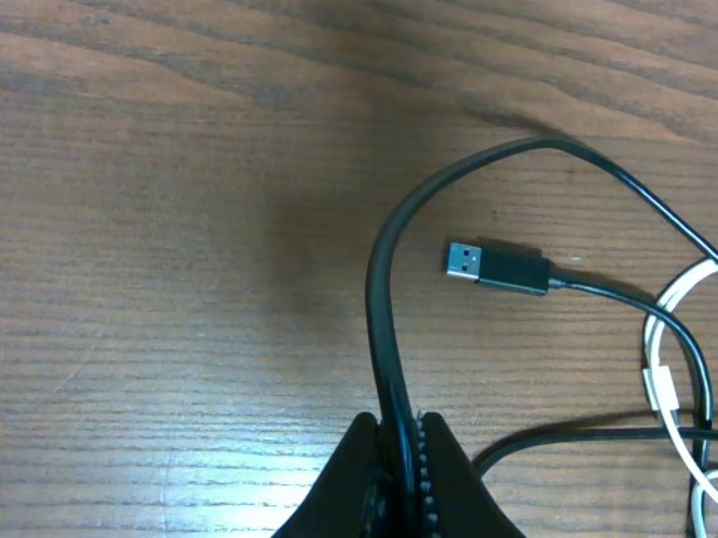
What's the range from the camera to the spot at (452, 29)? -> The spot at (452, 29) sits about 19.0cm away.
Tell me the distance between the camera and the spot at (533, 344). -> About 18.5cm.
Find the depth of the black USB plug at pixel (498, 265). -> Roughly 18.1cm.
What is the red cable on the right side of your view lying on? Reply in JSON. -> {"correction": "There is no red cable in view; the cables on the right are black and white.", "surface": "a brown wood-grain surface"}
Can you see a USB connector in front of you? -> Yes, there is a USB connector in view.
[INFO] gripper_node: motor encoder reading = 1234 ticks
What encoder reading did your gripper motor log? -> 1234 ticks
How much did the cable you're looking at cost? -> I can't tell what the cable cost from a photo.
